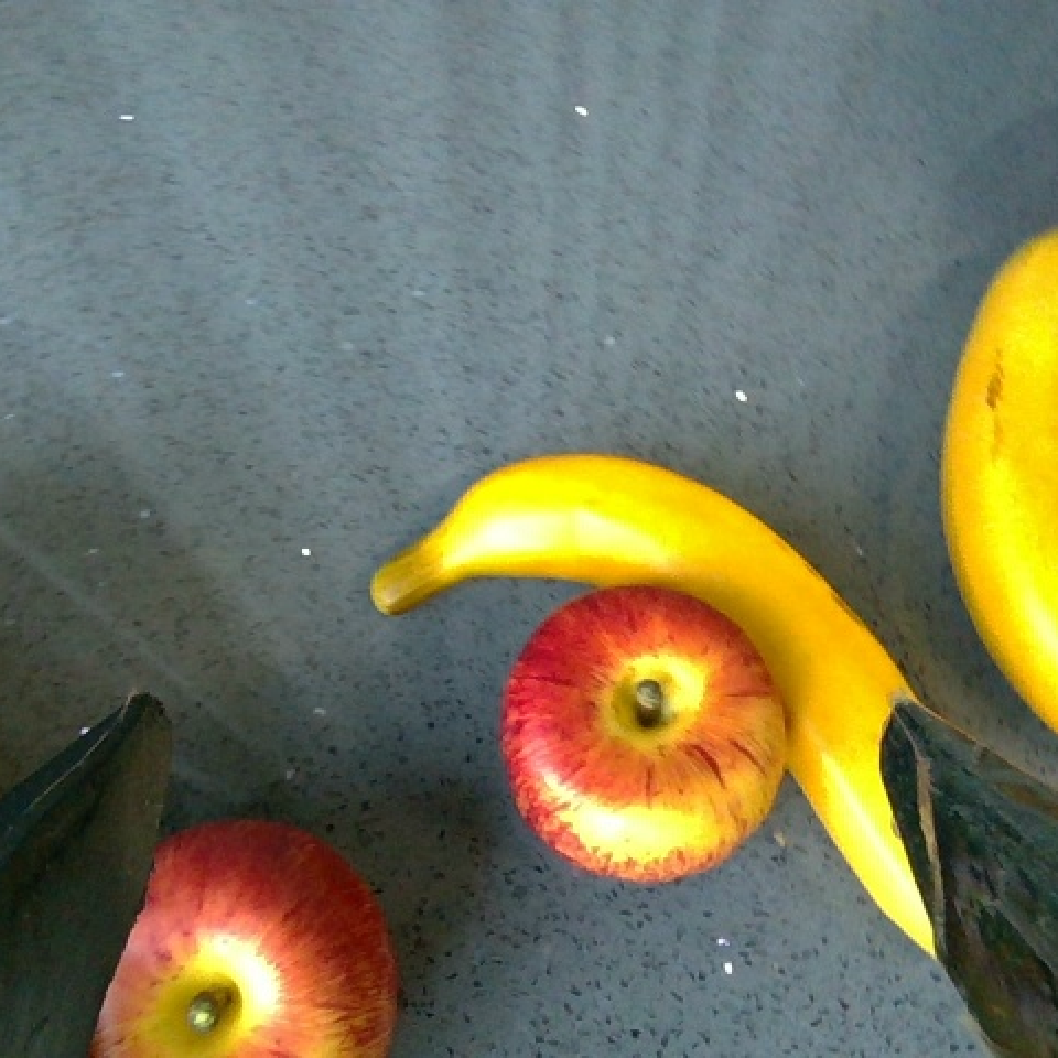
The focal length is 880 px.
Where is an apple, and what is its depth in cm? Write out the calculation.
Pixel: (642, 704)
Edges: (643, 587), (643, 880)
Size in pixels = 880 - 587 = 293 px
Actual size ≈ 6.8 cm
Distance from the camera = focal length * actual size / size in pixels = 880 * 6.8 / 293 = 20.4 cm
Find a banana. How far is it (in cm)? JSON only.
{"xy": [1048, 583], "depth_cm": 23.5}
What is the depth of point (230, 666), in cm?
27.3
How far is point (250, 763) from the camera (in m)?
0.260
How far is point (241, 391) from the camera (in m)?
0.317
